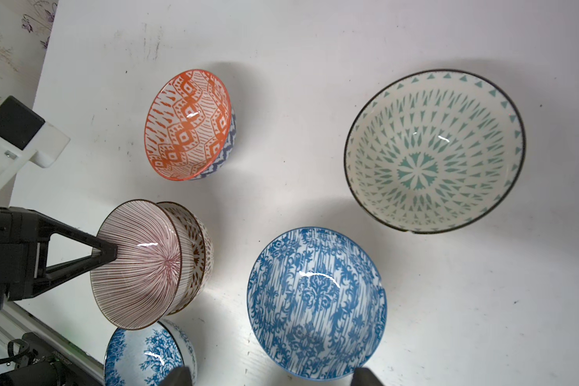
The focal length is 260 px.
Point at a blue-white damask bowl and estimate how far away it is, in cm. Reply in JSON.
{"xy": [316, 293], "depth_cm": 26.4}
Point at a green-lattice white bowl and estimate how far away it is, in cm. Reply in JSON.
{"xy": [435, 148], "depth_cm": 23.6}
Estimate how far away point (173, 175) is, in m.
0.294
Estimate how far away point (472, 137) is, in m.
0.211
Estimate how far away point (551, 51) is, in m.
0.218
